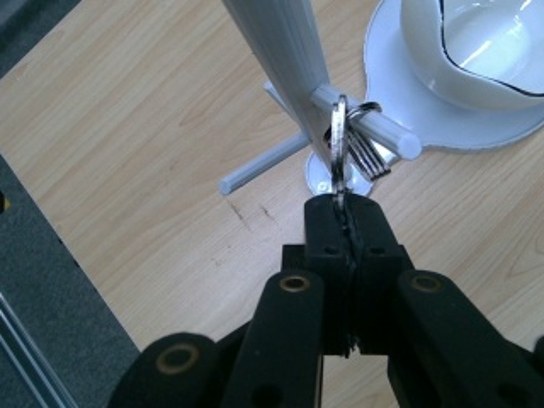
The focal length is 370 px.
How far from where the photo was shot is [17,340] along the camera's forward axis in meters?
1.103

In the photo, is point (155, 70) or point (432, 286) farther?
point (155, 70)

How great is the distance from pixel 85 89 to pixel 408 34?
0.310 meters

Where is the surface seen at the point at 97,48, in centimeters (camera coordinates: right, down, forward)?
(-17.4, -15.6, 38.3)

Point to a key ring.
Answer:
[337, 153]

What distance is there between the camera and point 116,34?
38.0 centimetres

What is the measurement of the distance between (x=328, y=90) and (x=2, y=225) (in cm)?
133.1

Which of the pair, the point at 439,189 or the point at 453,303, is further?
the point at 439,189

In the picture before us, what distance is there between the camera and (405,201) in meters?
0.297

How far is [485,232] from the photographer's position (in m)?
0.279

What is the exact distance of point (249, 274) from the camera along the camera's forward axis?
32.1 cm

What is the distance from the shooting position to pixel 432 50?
218 mm

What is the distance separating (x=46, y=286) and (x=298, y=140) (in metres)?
1.158

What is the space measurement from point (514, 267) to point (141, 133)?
0.344 meters

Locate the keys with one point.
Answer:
(371,157)

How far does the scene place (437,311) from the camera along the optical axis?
62mm

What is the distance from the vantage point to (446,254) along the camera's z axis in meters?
0.285

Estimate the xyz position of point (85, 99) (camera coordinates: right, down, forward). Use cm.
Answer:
(-18.3, -10.4, 37.9)

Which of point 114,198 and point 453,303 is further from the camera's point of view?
point 114,198
